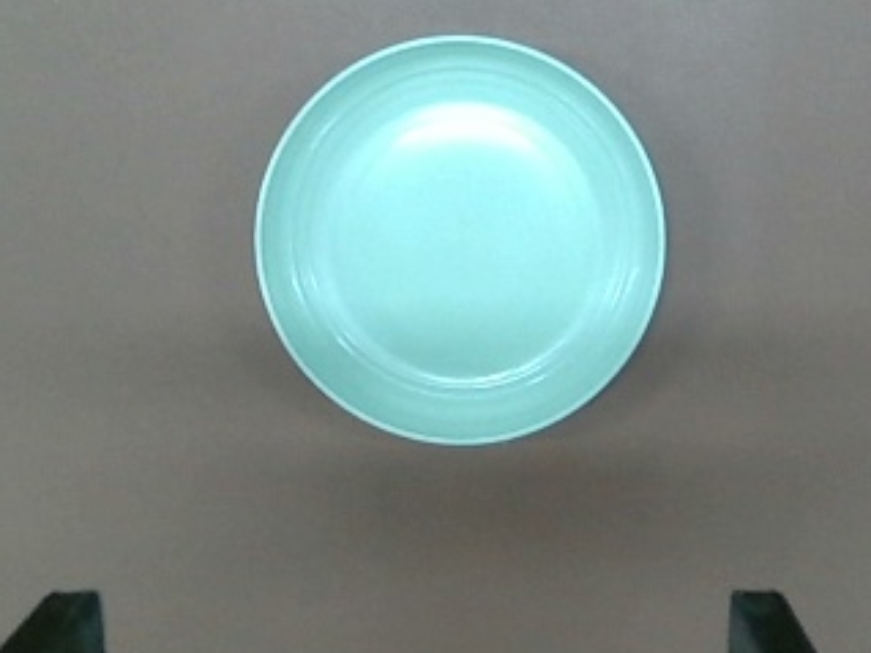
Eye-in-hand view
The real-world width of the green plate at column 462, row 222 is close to 197 mm.
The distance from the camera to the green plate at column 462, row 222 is 530 mm.
